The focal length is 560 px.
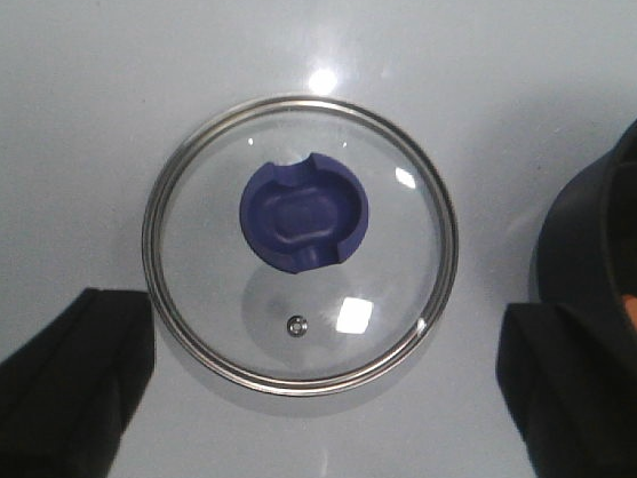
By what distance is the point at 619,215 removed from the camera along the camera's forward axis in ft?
1.065

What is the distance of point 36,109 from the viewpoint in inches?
13.10

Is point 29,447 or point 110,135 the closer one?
point 29,447

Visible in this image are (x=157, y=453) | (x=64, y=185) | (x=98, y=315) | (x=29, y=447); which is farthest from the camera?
(x=64, y=185)

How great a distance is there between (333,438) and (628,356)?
0.755 feet

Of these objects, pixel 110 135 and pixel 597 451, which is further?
pixel 110 135

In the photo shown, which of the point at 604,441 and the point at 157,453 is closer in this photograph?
the point at 604,441

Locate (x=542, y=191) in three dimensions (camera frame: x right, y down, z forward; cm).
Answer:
(13.3, -2.8, 33.0)

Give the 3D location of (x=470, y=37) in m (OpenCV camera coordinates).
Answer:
(0.098, -0.130, 0.354)

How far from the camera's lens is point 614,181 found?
32.8 centimetres

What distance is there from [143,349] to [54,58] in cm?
30.3

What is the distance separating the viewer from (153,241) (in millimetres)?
312

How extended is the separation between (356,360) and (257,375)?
52 millimetres

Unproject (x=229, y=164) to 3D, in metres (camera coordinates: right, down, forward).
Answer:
(-0.052, -0.044, 0.328)

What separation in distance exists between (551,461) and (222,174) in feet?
0.874

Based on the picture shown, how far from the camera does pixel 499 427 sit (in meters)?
0.300

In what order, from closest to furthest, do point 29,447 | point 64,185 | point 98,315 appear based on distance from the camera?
point 29,447 → point 98,315 → point 64,185

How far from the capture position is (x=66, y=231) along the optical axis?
31.6cm

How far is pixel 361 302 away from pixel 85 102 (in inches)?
7.94

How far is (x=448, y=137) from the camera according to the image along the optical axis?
0.337 meters

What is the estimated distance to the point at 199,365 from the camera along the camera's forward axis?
0.990 feet

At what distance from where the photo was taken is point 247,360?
302 millimetres

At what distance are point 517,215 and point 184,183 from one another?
0.194 m
